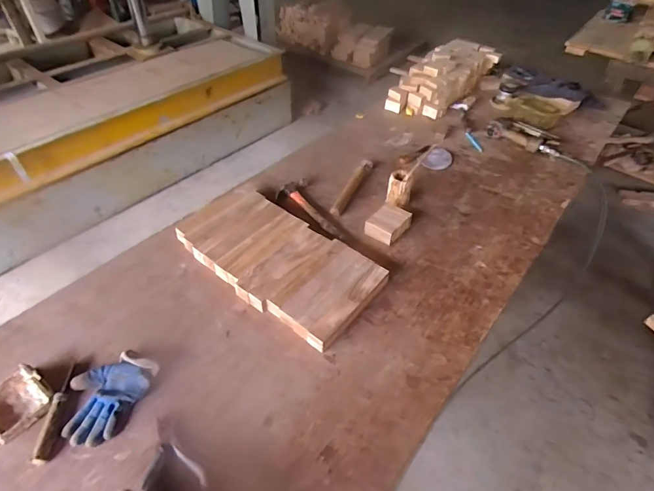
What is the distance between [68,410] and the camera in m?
0.743

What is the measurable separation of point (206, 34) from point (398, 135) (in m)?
1.675

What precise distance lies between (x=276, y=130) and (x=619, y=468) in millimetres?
2290

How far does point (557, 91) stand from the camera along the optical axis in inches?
60.39

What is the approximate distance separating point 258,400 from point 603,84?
7.806ft

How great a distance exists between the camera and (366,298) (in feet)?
2.949

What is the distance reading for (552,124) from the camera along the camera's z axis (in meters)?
1.456

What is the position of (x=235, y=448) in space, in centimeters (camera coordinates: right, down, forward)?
(-15.7, 34.9, 69.9)

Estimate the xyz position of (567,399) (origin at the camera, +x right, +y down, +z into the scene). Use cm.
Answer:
(90.9, 58.1, 150.7)

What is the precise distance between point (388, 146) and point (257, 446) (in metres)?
1.023

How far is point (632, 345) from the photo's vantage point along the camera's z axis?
1.659 metres

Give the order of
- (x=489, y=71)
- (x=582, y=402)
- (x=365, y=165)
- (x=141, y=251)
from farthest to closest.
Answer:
(x=489, y=71) > (x=582, y=402) > (x=365, y=165) > (x=141, y=251)

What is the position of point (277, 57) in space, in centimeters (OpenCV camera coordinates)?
(-29.4, -112.3, 241.8)

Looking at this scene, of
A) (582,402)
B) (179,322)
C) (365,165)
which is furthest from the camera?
(582,402)

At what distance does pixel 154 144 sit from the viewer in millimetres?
2069

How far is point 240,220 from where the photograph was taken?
107.1 cm

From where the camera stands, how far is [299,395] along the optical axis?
77.3 cm

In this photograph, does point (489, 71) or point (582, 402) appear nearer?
point (582, 402)

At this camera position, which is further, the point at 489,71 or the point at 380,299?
the point at 489,71

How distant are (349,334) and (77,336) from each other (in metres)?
0.574

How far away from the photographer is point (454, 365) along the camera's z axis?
0.818 metres

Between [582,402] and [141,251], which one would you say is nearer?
[141,251]

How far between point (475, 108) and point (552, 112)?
269 millimetres
